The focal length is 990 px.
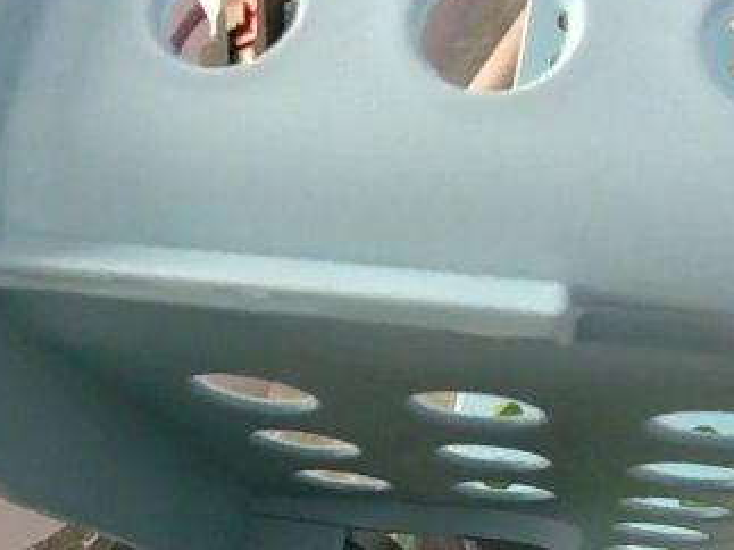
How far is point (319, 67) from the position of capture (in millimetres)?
57

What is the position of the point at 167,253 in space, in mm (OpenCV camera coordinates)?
(-11, -1, 55)

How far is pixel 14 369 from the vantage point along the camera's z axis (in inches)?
2.50

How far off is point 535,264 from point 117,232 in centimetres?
2.3

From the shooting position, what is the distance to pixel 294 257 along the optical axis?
55 millimetres

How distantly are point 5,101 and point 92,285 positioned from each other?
0.012 meters

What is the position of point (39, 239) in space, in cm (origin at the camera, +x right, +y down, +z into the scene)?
(-1.9, -0.2, 5.6)

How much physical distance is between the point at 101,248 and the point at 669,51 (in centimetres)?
3.3

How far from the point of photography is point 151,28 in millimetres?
58

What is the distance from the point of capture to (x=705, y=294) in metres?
0.052

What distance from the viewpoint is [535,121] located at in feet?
0.177

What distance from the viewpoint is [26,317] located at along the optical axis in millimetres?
61

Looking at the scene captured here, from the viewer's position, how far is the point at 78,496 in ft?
0.240

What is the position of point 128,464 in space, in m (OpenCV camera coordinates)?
(-0.020, 0.016, 0.080)

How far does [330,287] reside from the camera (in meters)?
0.054

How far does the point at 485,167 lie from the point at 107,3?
2.4cm
